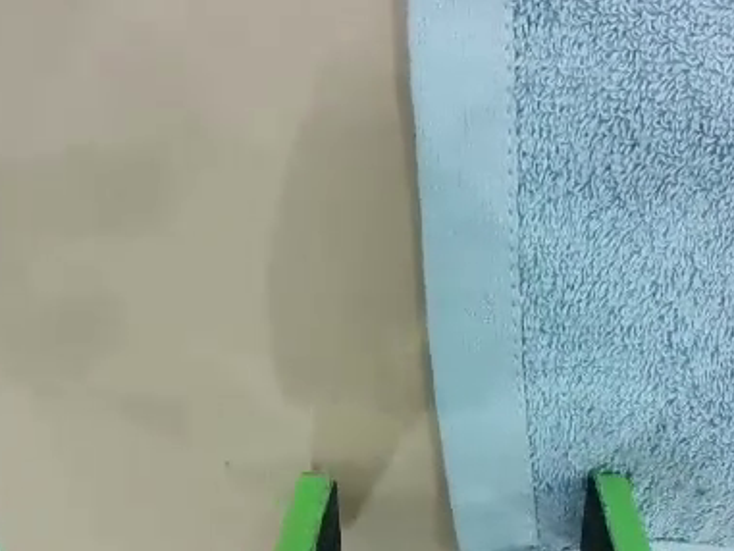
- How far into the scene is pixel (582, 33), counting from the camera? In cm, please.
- 11.5 cm
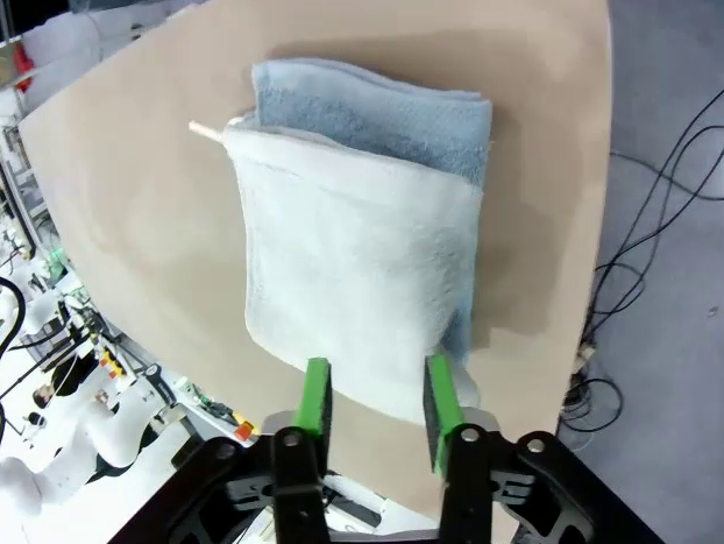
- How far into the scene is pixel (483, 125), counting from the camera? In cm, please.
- 17.1 cm
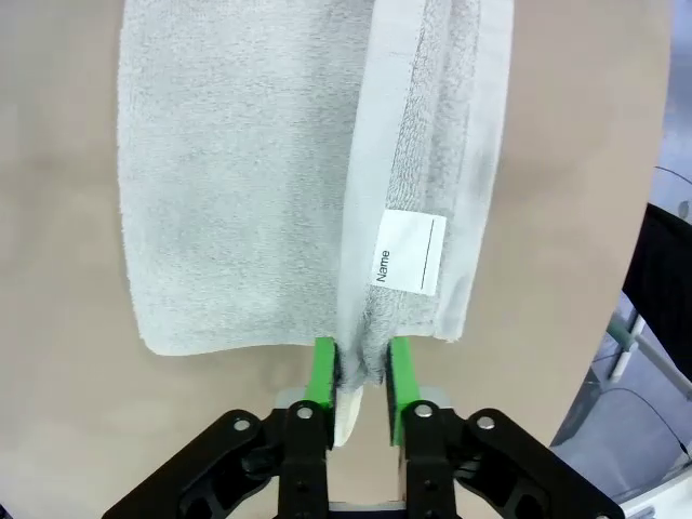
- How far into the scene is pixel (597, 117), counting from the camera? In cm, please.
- 16.6 cm
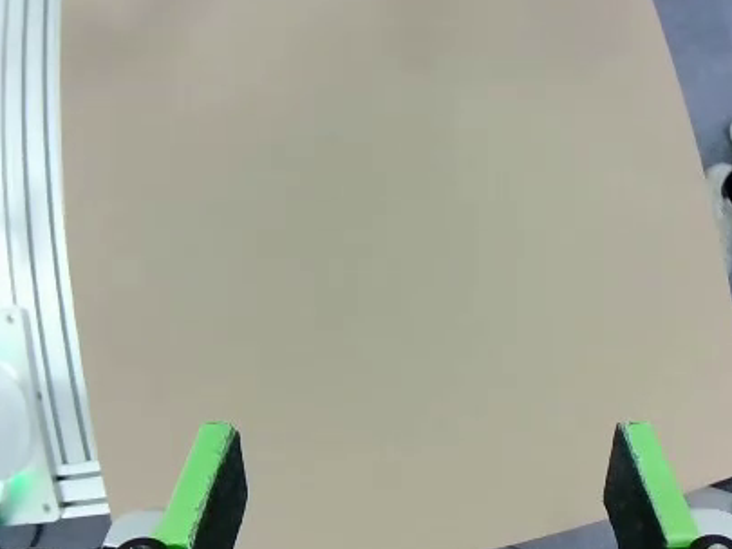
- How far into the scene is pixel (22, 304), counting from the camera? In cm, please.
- 67.5 cm
